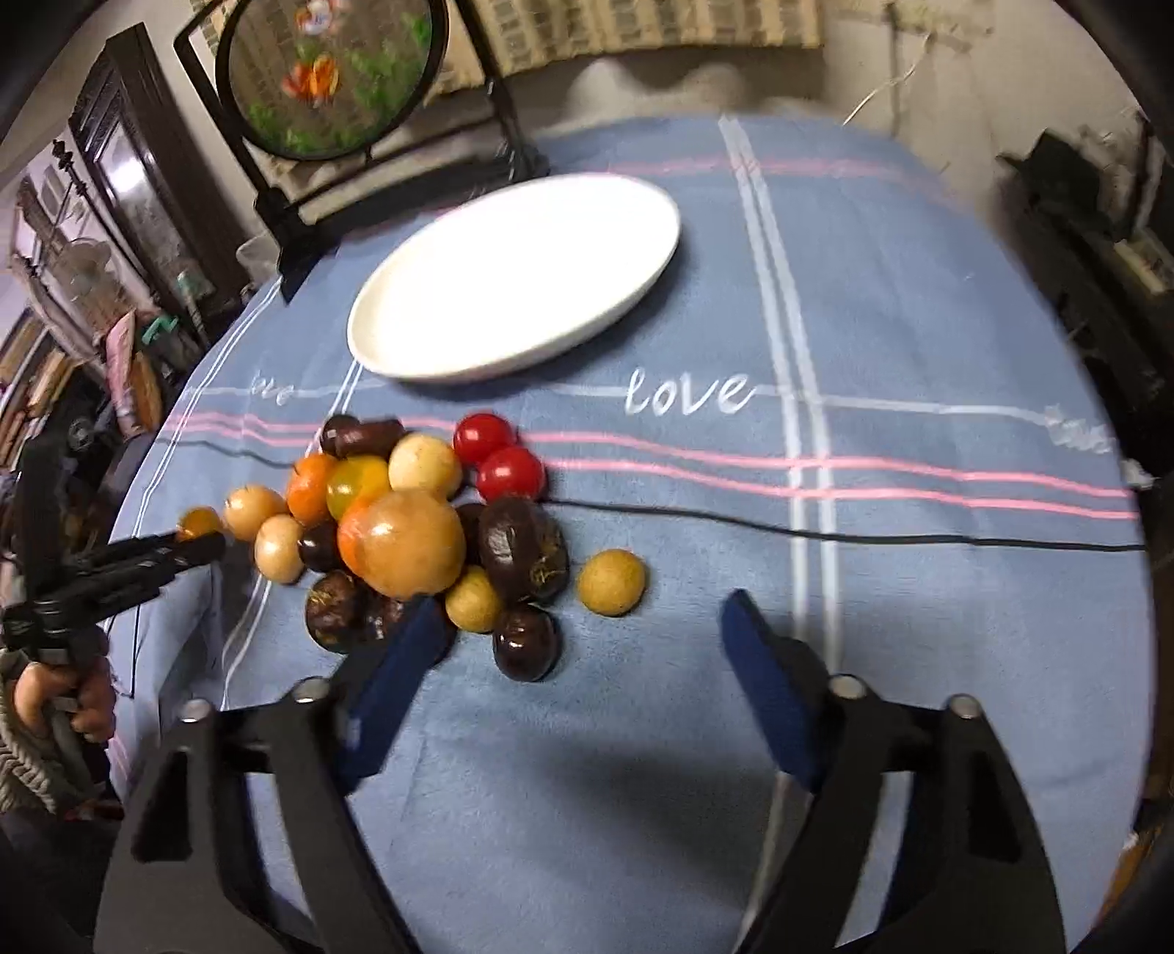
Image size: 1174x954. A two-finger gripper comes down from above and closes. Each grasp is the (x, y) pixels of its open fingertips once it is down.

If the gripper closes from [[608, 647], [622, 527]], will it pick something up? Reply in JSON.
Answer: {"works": true}

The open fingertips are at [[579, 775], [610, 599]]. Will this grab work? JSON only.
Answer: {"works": false, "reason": "finger_hits_object"}

